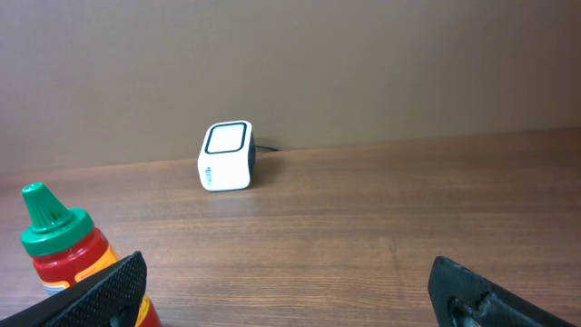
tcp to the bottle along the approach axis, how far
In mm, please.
Around 77mm.
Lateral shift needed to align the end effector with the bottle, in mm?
Left: 144mm.
